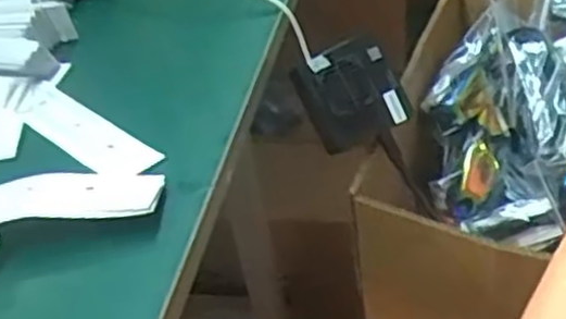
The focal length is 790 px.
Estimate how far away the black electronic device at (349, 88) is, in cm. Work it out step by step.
Edge pixels: (324, 50), (373, 139)
True size ≈ 8.1 cm
Size in pixels = sqrt((373 - 324)^2 + (139 - 50)^2) = 102 px
Distance = focal length * true size / size in pixels = 790 * 8.1 / 102 = 62.7 cm
